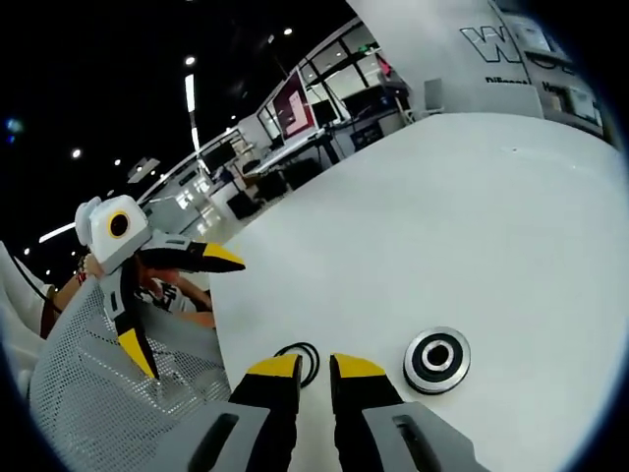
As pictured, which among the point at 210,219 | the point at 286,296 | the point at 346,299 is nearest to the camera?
the point at 346,299

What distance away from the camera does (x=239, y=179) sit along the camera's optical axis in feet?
11.99

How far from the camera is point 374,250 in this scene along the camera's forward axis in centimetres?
22.0

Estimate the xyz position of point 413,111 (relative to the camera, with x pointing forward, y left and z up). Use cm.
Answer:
(177.1, -110.2, 161.9)

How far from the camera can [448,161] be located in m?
0.30

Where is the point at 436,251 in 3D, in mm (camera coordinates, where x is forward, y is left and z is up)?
(177, -116, 2)

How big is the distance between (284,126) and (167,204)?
510.8 cm

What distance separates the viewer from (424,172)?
31.1 centimetres

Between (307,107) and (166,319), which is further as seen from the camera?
(307,107)

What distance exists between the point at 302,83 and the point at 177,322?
0.69 meters

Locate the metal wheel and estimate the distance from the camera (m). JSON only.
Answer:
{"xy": [437, 359], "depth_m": 0.092}

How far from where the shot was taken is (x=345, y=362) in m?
0.09

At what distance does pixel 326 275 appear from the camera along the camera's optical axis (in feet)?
0.74

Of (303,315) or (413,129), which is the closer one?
(303,315)

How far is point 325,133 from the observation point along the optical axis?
63.7cm

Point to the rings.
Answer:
(316, 361)

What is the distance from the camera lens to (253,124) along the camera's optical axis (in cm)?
445.6

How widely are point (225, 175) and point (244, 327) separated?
3.97m

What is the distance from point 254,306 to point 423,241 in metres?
0.21
